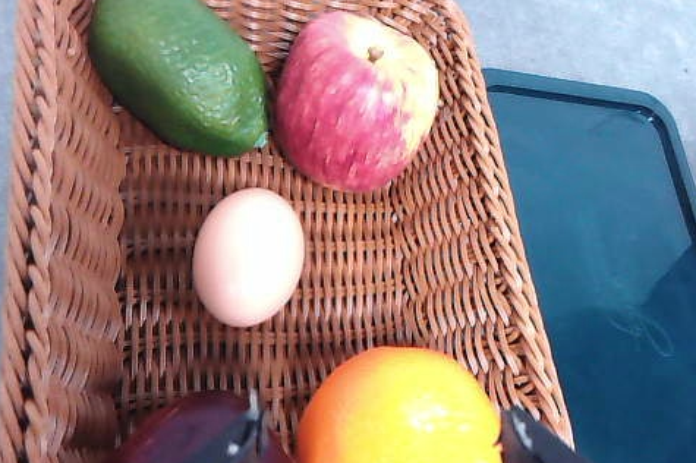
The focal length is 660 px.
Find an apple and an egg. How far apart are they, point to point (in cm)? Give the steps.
Apple: at (355, 98), depth ~ 26.9 cm
Egg: at (251, 257), depth ~ 25.5 cm
Offset across the image ~ 7.5 cm
Depth offset = 26.9 - 25.5 = 1.4 cm
Distance = sqrt(offset across the image**2 + depth offset**2) = sqrt(7.5**2 + 1.4**2) = 7.6 cm
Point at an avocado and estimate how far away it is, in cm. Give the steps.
Position in the image: (179, 66)
Edge pixels: (139, 119), (222, 20)
Apparent size = sqrt((222 - 139)**2 + (119 - 20)**2) = 129 px
Real size ~ 5.5 cm
Depth = focal length * real size / apparent size = 660 * 5.5 / 129 = 28.1 cm
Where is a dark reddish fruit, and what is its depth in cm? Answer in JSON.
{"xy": [189, 427], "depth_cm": 20.8}
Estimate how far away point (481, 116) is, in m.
0.313
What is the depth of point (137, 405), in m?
0.257
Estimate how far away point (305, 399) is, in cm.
28.9
